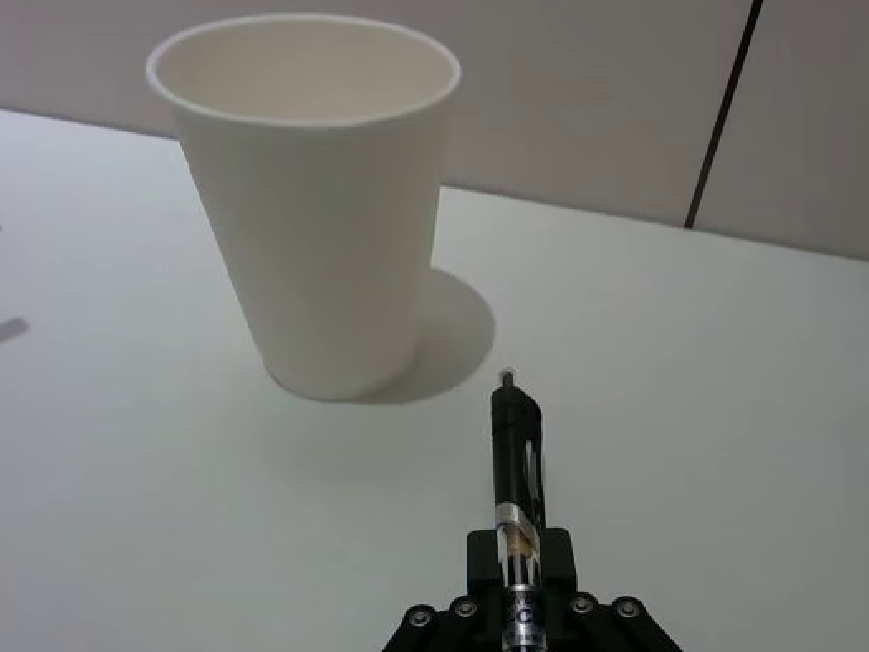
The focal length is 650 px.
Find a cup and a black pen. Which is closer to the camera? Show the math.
Cup: pixel (325, 306), depth ~ 21.4 cm
Black pen: pixel (515, 411), depth ~ 18.4 cm
Compare the depths: 18.4 < 21.4
Closer to the camera: black pen
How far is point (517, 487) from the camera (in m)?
0.170
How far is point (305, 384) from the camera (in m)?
0.250
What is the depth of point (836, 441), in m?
0.259
